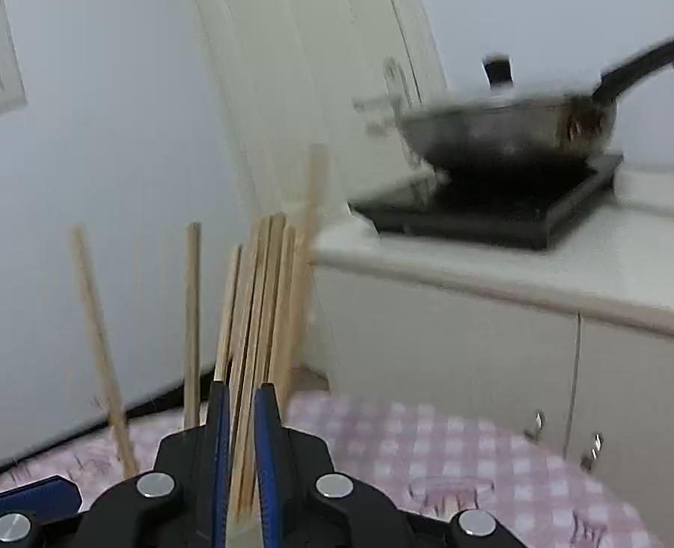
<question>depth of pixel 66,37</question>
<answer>Somewhere near 120 centimeters.</answer>
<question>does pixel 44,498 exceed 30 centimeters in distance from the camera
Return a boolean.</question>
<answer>False</answer>
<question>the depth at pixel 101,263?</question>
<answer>Pixel 101,263 sits about 140 centimeters away.</answer>
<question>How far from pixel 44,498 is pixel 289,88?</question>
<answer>128 centimeters or so.</answer>
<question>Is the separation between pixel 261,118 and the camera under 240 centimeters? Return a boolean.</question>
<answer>True</answer>
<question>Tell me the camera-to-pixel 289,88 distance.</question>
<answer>Pixel 289,88 sits about 125 centimeters away.</answer>
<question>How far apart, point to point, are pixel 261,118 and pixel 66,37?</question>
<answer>The distance is about 73 centimeters.</answer>
